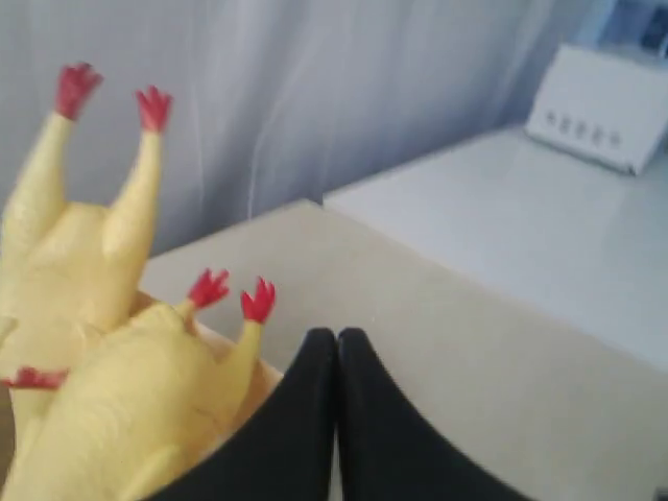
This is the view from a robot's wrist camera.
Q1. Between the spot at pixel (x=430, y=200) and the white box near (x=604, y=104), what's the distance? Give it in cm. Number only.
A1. 56.7

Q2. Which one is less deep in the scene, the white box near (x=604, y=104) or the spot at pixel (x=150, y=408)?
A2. spot at pixel (x=150, y=408)

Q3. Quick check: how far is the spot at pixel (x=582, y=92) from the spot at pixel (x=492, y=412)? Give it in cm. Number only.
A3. 97.7

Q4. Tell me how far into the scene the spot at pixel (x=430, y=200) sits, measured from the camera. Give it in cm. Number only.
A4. 95.9

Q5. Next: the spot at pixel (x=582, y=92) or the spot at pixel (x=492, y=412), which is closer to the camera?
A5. spot at pixel (x=492, y=412)

